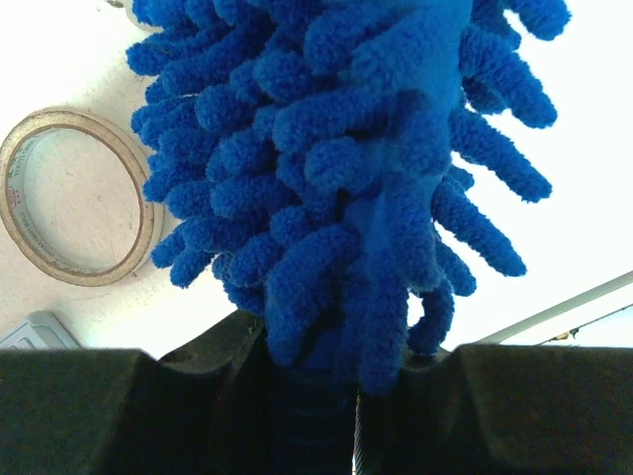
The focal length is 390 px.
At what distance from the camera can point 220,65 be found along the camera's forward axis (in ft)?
0.261

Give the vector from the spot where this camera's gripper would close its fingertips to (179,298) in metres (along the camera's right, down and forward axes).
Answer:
(-0.076, 0.017, 0.069)

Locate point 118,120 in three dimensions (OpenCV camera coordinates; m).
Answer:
(-0.101, -0.060, 0.197)

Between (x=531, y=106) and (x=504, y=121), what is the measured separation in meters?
0.112

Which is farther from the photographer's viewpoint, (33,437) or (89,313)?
(89,313)

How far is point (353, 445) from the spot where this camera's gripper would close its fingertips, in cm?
6.7

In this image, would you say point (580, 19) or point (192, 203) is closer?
point (192, 203)

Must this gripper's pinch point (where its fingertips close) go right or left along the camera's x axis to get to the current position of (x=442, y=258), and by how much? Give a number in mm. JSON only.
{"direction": "right", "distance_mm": 32}

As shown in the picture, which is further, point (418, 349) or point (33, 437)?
point (418, 349)

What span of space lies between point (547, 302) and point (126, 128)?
0.229m

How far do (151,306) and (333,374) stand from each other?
0.170 meters

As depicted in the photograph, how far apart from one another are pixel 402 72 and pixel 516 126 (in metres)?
0.132

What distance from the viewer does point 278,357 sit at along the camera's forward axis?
0.085m

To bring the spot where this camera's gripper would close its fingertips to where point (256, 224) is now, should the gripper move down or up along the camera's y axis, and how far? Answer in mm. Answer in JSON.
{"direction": "up", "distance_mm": 21}

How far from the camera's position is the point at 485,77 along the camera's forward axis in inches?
2.91

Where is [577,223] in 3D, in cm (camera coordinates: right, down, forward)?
(12.2, -0.6, 18.0)

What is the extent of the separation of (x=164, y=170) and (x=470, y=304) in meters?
0.163

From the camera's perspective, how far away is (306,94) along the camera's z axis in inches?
2.83

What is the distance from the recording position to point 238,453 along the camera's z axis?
2.73 inches

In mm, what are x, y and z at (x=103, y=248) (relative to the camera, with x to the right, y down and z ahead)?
(-120, 7, 217)

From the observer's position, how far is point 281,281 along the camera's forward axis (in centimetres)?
7.8

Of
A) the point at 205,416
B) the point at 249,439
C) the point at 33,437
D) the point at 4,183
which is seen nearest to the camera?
the point at 33,437

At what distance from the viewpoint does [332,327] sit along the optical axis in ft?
0.274

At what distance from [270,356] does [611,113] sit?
0.584 feet

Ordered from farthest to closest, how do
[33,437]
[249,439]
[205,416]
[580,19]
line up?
[580,19], [249,439], [205,416], [33,437]

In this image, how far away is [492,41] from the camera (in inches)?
2.82

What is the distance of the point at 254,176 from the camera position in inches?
3.08
